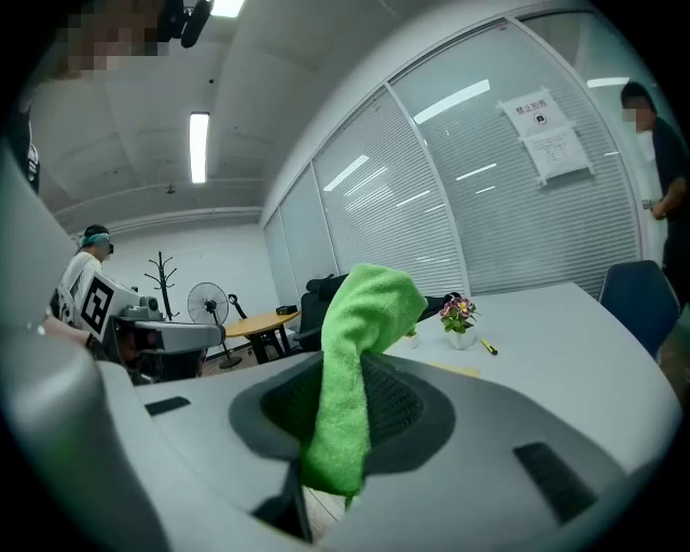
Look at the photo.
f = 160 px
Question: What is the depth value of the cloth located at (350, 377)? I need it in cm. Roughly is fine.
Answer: 9 centimetres

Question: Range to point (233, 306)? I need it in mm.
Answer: 2794 millimetres

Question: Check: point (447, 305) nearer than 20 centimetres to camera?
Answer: no

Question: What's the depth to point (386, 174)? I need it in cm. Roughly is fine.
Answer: 104 centimetres

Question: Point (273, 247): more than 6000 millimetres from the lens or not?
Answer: no

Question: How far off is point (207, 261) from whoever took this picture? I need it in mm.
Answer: 2645 millimetres

